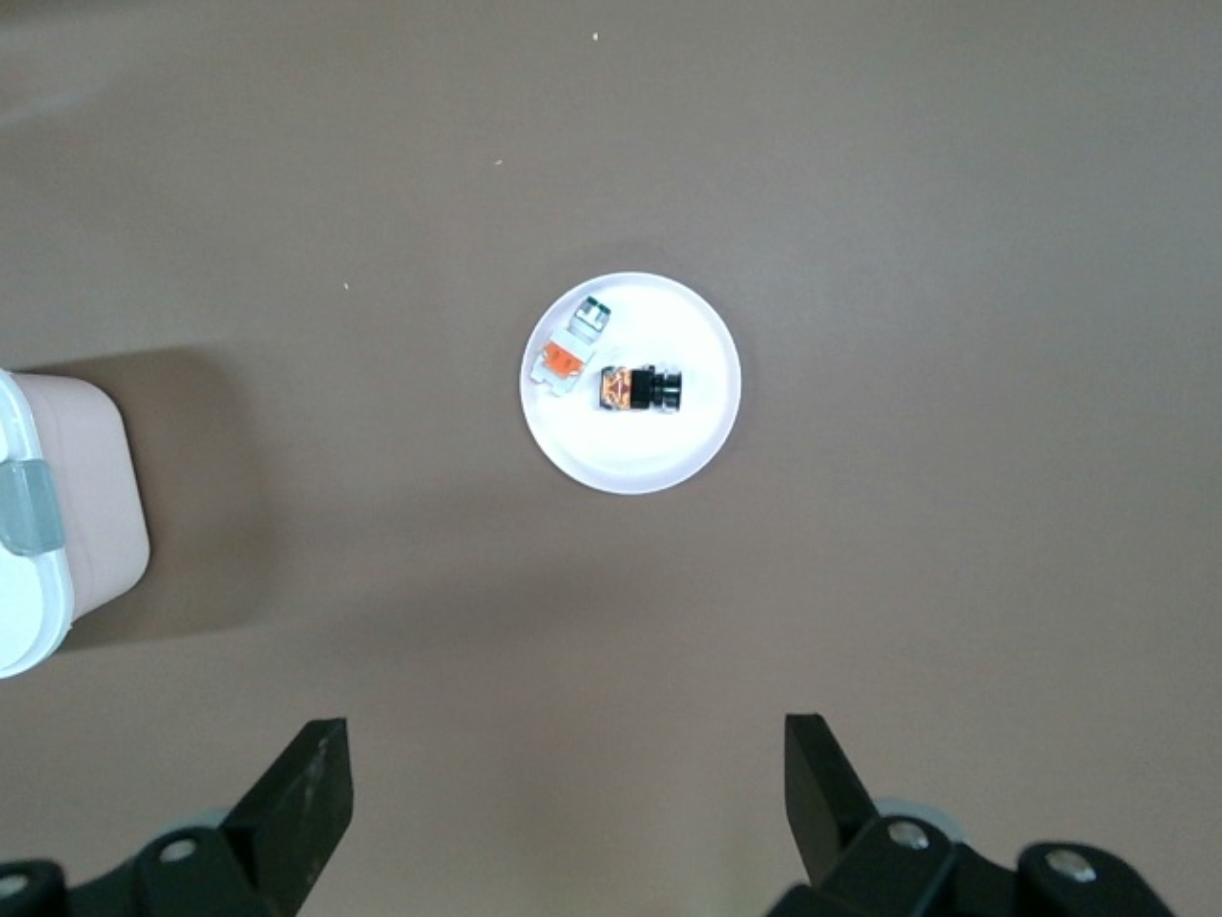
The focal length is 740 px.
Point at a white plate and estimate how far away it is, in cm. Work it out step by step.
Position in the image: (613, 449)
Endpoints: (520, 383), (739, 383)
Span in the image = 739 - 520 = 219 px
Real span ≈ 18.4 cm
Distance from the camera = focal length · real span / span in the image = 740 · 18.4 / 219 = 62.2 cm
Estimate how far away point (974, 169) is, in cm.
60.4
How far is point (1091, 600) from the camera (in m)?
0.641
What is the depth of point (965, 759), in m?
0.662
